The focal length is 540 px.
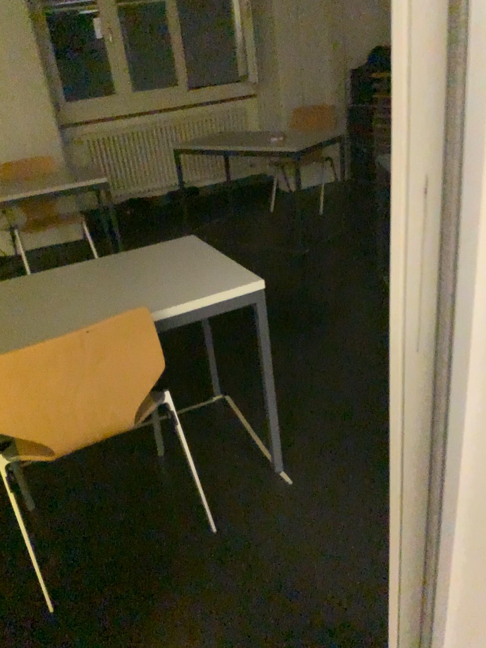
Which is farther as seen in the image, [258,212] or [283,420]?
[258,212]

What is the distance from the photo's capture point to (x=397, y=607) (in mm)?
846

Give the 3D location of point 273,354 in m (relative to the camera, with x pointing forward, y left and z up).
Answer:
(2.63, -0.15, -0.18)

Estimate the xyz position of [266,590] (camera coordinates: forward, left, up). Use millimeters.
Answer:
(1480, -65, -746)

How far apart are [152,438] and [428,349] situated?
5.66ft

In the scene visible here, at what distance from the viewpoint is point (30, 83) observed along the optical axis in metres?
4.26

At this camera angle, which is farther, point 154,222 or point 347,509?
point 154,222

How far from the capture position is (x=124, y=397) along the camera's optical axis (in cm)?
144

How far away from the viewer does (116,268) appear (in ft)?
5.94

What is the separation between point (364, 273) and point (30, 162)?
288 centimetres

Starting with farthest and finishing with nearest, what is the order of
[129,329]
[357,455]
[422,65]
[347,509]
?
1. [357,455]
2. [347,509]
3. [129,329]
4. [422,65]

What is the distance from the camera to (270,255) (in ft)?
13.0

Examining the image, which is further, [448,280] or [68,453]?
[68,453]

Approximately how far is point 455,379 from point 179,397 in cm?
190

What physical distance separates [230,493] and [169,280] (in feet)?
2.47

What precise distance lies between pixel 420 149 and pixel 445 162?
29 mm

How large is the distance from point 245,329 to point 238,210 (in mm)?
2225

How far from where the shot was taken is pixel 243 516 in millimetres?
1730

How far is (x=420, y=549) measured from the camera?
2.45 ft

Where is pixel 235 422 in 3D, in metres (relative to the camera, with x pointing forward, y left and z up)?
(2.20, 0.03, -0.43)

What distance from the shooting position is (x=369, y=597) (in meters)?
1.44

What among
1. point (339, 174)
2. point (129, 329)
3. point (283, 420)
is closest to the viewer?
point (129, 329)

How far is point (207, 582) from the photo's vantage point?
153 centimetres
